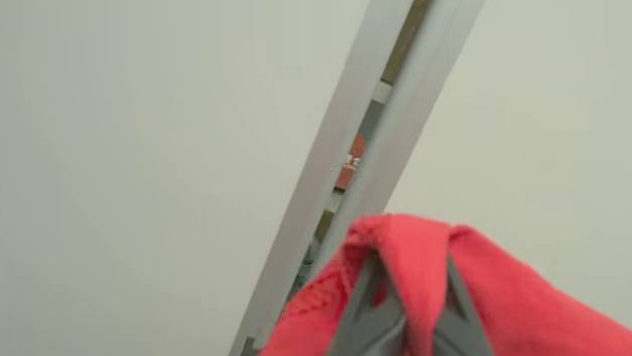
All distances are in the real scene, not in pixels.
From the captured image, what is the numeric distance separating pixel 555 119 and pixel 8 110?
0.439 metres

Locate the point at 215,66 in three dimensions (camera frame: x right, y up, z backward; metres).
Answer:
(-0.070, 0.080, -0.376)

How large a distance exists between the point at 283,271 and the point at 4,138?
228 millimetres

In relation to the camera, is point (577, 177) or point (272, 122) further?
point (577, 177)

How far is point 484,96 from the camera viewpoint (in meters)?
0.424

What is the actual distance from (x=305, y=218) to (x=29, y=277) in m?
0.220

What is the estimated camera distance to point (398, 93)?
0.415 meters

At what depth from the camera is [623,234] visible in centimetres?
51.2

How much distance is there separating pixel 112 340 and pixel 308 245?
18.9cm

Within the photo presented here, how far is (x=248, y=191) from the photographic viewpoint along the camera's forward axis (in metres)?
0.416

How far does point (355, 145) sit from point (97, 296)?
25.0 cm

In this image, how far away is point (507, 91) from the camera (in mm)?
426

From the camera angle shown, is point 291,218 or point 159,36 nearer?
point 159,36

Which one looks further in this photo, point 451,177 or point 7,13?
point 451,177

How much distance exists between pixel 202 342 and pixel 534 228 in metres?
0.347

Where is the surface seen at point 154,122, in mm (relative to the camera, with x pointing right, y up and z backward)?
(-115, 40, -384)

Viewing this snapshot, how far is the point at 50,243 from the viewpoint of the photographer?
40.8 centimetres

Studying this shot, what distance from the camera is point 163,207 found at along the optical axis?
410 mm

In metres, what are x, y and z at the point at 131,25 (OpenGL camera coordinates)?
(-0.121, 0.101, -0.360)

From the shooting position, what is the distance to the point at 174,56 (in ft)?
1.211

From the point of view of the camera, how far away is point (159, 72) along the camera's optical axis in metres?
0.371
